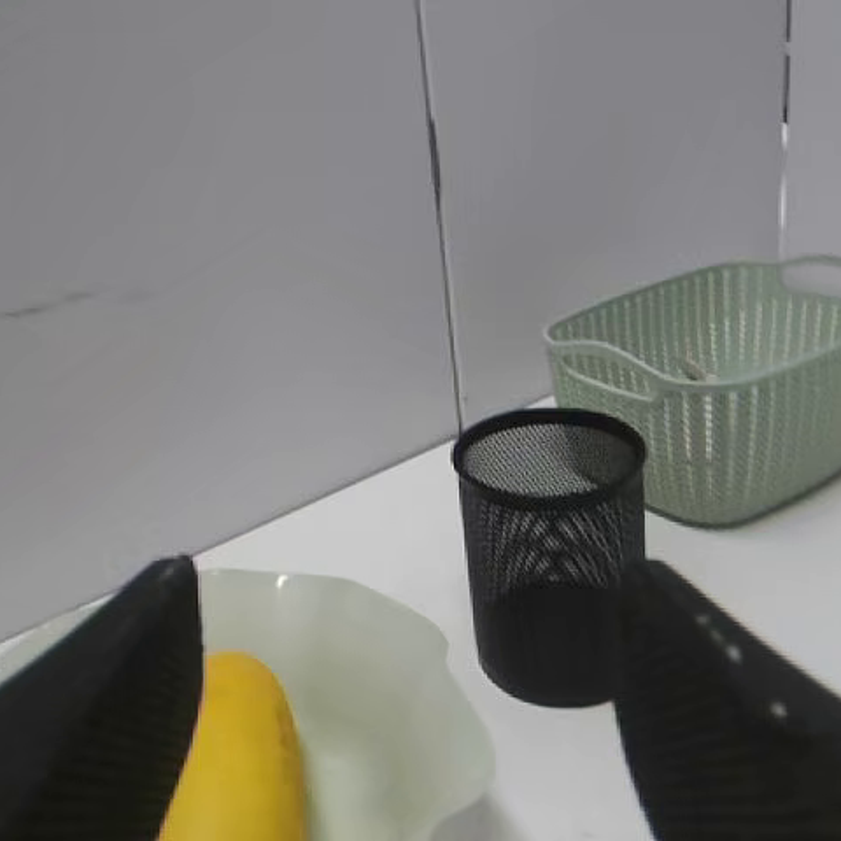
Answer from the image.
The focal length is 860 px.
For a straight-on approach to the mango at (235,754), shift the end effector 5.3 centimetres left and 14.7 centimetres down.
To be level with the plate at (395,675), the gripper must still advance 17.0 centimetres.
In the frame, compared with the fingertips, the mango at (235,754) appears lower.
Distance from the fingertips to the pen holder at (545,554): 23.1 centimetres.
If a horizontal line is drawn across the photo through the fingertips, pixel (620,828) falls below it.
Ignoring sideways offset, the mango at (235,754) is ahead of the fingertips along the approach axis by 12.7 centimetres.
